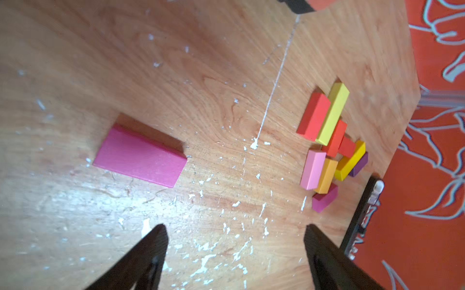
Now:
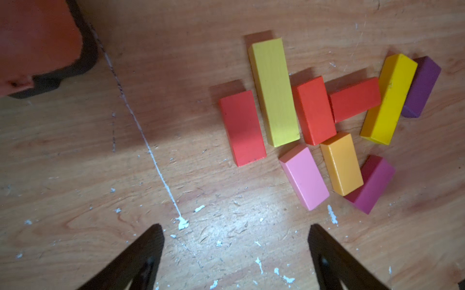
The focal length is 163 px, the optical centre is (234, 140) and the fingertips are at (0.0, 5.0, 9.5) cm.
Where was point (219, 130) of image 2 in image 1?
[303, 108]
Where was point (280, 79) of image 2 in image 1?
[338, 111]
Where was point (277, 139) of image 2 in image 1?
[321, 137]
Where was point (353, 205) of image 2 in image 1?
[314, 204]
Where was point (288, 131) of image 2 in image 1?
[326, 138]
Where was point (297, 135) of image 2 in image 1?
[326, 143]
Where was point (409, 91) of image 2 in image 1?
[358, 162]
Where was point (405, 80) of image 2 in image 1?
[359, 155]
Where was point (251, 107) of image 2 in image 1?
[323, 112]
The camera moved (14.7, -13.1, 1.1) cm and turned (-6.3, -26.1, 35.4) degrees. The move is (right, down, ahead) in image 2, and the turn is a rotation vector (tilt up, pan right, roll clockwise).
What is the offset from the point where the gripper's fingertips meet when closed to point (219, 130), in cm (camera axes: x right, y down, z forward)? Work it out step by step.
In image 1: (303, 108)
Lens distortion: small
Without the rotation = (303, 108) rotated by (6.3, 26.1, -35.4) degrees = (364, -1)
Parallax in x = 364 - 219 = 145 px
Pixels from centre = 364 - 234 = 130 px
Depth = (focal length * move right - pixels from centre * move ahead) / parallax = (163 * 14.7 - 130 * 1.1) / 145 = (2396.1 - 143) / 145 = 2253.1 / 145 = 15.5 cm
Right of the camera = (x - centre x) * depth / focal length = (219 - 234) * 15.5 / 163 = -1.4 cm
Down from the camera = (y - centre y) * depth / focal length = (130 - 140) * 15.5 / 163 = -1.0 cm
From the fingertips = (right, down, depth) - fingertips = (-1.4, -1.0, 15.5) - (0.0, 5.0, 9.5) = (-1.4, -6.0, 6.0) cm
If I closed now, would that point be between the fingertips? no
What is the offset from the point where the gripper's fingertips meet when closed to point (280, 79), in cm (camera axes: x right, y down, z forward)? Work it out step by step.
In image 1: (338, 111)
Lens distortion: small
Without the rotation = (338, 111) rotated by (6.3, 26.1, -35.4) degrees = (428, -49)
Parallax in x = 428 - 280 = 148 px
Pixels from centre = 428 - 234 = 194 px
Depth = (focal length * move right - pixels from centre * move ahead) / parallax = (163 * 14.7 - 194 * 1.1) / 148 = (2396.1 - 213.4) / 148 = 2182.7 / 148 = 14.7 cm
Right of the camera ~ 4.2 cm
Down from the camera ~ -5.1 cm
From the fingertips = (right, down, depth) - fingertips = (4.2, -5.1, 14.7) - (0.0, 5.0, 9.5) = (4.2, -10.1, 5.2) cm
If I closed now, would that point be between the fingertips? no
